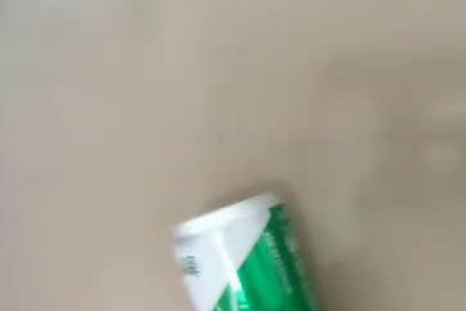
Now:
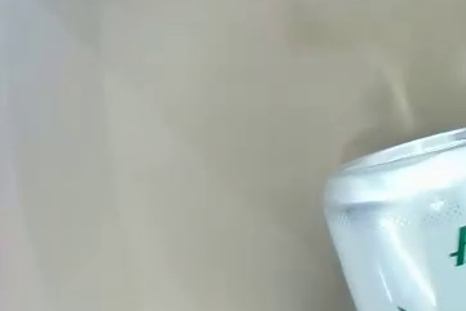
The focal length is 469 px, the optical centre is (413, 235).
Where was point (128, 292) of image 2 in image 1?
[144, 277]
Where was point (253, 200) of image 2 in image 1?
hidden
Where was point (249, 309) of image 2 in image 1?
hidden
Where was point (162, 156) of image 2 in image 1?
[173, 187]
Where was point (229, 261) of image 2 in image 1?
hidden
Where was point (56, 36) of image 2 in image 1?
[100, 102]
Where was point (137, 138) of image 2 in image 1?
[157, 174]
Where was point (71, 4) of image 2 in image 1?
[111, 82]
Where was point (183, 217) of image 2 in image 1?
hidden
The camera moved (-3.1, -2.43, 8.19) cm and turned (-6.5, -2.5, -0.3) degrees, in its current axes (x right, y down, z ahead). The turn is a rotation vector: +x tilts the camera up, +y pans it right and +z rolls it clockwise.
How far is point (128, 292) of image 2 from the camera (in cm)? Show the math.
Same point in image 1: (144, 277)
Lens distortion: too large to triangulate
Estimated depth ≈ 14.7 cm
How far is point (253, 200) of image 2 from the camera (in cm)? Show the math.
Same point in image 1: hidden, so can't triangulate
Estimated depth ≈ 13.7 cm
